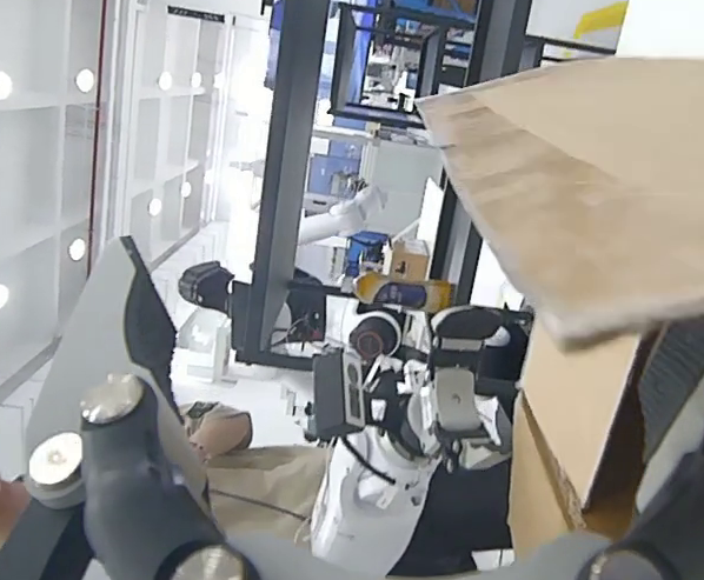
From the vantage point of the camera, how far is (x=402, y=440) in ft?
1.806

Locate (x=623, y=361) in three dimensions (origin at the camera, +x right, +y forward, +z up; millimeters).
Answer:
(131, 274, -40)

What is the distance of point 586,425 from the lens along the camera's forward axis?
0.310m

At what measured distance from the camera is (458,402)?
502mm

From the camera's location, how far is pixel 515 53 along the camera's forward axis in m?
0.806

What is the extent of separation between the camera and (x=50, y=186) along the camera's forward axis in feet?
18.833

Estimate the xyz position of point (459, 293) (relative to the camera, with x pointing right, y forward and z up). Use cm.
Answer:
(17.7, 97.9, -2.0)

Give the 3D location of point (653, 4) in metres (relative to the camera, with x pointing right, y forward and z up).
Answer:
(0.334, 0.552, 0.310)

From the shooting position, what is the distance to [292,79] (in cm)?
83.0

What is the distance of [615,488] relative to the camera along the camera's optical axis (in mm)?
304

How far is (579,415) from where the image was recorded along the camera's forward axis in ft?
1.049

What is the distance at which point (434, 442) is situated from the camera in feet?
1.696
